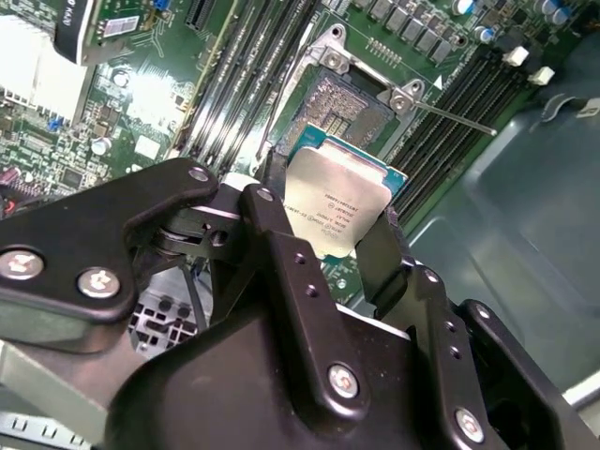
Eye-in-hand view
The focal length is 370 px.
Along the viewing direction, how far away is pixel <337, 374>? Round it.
6 centimeters
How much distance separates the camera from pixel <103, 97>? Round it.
22 centimeters
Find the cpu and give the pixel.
<339, 209>
